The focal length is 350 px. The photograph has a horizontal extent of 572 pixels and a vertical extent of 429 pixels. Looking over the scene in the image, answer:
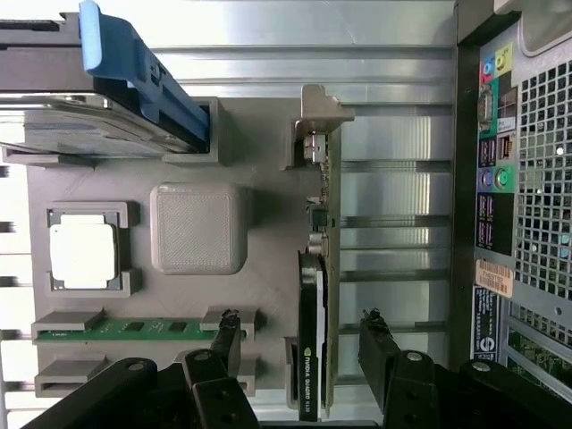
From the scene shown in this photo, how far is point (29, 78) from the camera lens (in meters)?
0.09

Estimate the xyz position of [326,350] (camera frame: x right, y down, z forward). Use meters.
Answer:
(0.021, 0.067, 0.178)

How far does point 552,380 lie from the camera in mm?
191

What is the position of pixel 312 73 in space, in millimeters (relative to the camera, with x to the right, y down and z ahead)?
(19, -101, 245)

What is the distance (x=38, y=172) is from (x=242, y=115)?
0.15m

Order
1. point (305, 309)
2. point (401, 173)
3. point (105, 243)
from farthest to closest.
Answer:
point (401, 173) > point (105, 243) > point (305, 309)

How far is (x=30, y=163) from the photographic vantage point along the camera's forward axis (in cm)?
20.6

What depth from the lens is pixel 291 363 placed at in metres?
0.22

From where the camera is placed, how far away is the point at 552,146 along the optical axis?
170 millimetres

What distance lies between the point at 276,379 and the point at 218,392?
0.19 m

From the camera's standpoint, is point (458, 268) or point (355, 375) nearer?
point (458, 268)

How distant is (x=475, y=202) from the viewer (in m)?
0.24

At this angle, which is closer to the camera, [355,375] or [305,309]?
[305,309]

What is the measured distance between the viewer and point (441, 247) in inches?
10.07

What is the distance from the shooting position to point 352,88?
246 millimetres

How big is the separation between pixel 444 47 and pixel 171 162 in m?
0.20

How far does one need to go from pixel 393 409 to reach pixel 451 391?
0.02 m

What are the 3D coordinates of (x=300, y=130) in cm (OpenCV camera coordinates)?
(0.7, -3.8, 15.0)

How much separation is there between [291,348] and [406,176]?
0.14 m

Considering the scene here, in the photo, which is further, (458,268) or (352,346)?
(352,346)

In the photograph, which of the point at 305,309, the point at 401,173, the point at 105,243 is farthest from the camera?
the point at 401,173

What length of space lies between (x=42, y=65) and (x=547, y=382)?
0.27 m

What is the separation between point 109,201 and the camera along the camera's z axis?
23.7 cm
